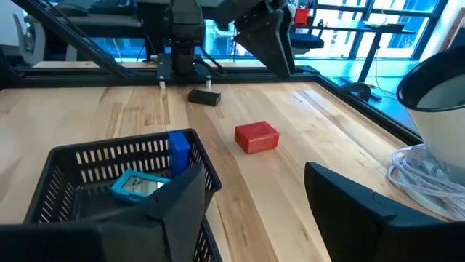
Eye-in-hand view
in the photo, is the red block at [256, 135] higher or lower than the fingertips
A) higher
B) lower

A) higher

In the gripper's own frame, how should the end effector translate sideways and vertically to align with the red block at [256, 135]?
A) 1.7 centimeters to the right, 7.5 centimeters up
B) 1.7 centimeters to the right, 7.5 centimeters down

B) 1.7 centimeters to the right, 7.5 centimeters down

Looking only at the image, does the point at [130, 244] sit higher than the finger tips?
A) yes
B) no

B) no

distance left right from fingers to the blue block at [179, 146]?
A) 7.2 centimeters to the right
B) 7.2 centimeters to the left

B) 7.2 centimeters to the left

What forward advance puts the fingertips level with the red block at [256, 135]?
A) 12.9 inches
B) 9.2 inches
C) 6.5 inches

B) 9.2 inches

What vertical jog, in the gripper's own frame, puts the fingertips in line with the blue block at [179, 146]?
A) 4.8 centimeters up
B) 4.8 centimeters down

B) 4.8 centimeters down

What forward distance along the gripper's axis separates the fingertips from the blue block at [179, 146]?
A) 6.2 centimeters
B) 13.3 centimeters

B) 13.3 centimeters

